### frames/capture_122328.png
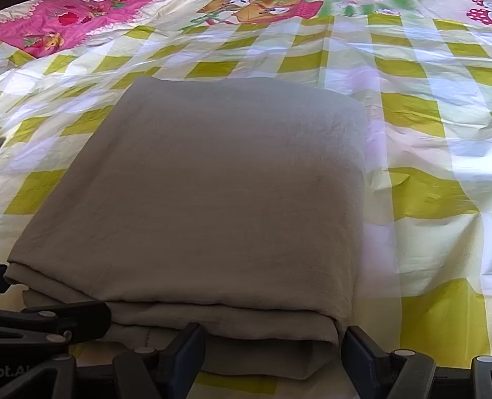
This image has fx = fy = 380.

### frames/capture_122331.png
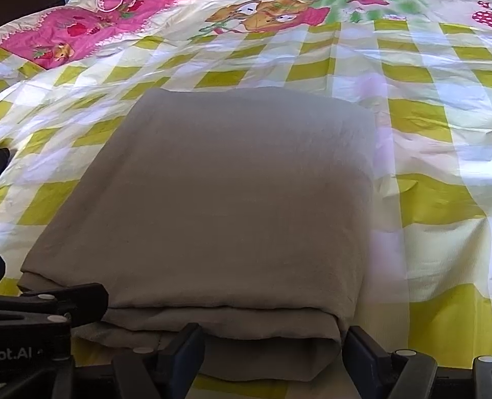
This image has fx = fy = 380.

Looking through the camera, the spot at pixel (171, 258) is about 186 mm away.
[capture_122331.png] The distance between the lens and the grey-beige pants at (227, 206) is 212 mm.
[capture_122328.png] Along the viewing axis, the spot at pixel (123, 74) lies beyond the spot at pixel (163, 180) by 275 mm.
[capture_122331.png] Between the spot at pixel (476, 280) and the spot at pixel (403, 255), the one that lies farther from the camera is the spot at pixel (403, 255).
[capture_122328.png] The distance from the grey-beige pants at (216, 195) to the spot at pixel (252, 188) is 20 mm.
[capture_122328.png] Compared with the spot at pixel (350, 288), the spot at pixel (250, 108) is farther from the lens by 129 mm.
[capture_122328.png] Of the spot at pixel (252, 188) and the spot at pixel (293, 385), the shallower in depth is the spot at pixel (293, 385).
